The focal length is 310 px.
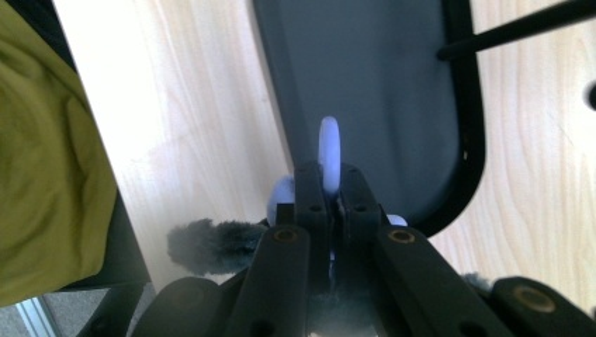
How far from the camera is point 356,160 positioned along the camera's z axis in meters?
0.273

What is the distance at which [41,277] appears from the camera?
1.148 ft

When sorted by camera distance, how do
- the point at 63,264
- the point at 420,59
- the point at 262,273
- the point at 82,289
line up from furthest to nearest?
the point at 82,289
the point at 63,264
the point at 420,59
the point at 262,273

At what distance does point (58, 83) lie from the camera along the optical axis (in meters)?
0.312

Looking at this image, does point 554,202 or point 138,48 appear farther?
point 554,202

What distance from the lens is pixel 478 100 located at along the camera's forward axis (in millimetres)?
235

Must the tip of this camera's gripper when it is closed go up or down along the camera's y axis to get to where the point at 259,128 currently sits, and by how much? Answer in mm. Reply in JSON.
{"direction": "up", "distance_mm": 44}

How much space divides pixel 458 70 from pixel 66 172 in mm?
379

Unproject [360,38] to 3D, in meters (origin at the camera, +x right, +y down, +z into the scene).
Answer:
(0.052, -0.107, 0.250)

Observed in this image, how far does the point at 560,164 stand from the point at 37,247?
53.8cm

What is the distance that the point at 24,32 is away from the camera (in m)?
0.317

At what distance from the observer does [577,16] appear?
13.1 centimetres

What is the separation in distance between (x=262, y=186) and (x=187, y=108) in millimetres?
94

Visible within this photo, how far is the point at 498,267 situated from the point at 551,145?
127 mm

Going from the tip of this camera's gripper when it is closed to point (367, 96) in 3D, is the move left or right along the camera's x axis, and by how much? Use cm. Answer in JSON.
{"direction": "right", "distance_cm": 5.1}

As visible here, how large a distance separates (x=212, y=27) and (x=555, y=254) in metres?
0.385

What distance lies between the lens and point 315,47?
0.251 meters

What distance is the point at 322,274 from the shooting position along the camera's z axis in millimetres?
81

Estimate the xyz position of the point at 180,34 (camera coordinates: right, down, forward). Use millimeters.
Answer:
(-96, -112, 251)

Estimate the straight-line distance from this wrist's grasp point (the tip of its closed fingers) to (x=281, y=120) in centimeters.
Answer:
16.4

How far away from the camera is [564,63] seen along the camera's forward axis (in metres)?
0.258

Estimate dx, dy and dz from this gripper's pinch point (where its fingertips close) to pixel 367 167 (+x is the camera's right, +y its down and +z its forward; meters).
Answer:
(0.054, -0.010, 0.162)

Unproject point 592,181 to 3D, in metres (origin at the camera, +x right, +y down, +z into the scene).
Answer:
(0.274, 0.012, 0.281)

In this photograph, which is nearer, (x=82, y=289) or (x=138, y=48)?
(x=138, y=48)

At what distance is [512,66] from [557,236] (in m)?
0.172

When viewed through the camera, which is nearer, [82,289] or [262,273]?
[262,273]

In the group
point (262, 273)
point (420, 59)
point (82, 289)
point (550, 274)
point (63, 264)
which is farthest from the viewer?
point (82, 289)
